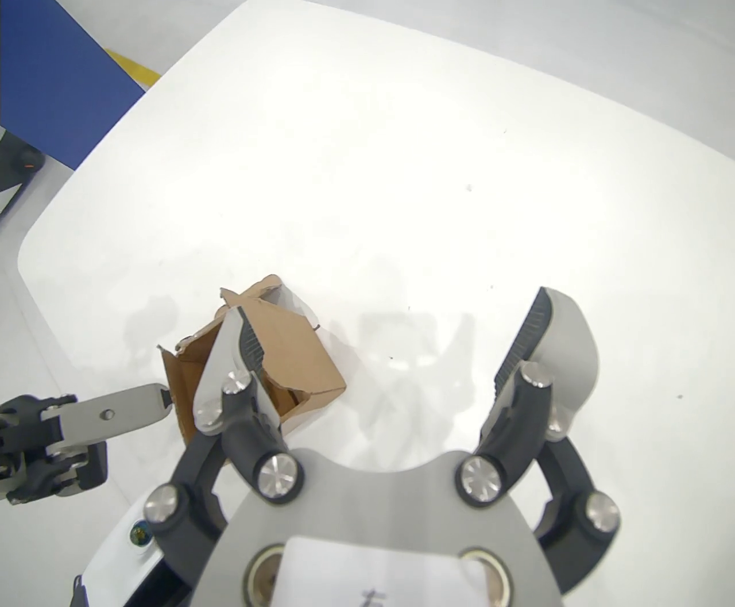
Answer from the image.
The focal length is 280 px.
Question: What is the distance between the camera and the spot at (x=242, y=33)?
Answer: Approximately 0.417 m

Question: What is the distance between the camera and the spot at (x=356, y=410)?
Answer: Approximately 0.239 m

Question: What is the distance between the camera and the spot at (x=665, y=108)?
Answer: Approximately 1.043 m

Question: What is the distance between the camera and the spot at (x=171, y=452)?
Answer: Approximately 0.247 m

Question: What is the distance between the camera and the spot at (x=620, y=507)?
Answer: Approximately 0.197 m

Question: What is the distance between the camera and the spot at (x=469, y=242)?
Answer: Approximately 0.271 m

